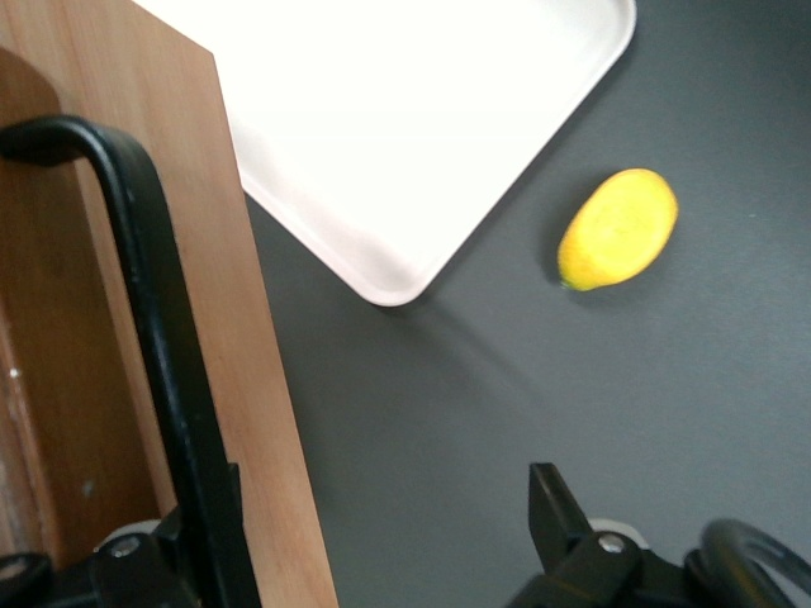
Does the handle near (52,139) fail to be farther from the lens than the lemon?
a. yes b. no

a.

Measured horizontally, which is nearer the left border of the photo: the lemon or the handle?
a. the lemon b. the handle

b.

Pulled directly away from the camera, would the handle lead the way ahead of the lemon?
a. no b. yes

a.

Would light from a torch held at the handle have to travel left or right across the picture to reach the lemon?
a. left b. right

b.

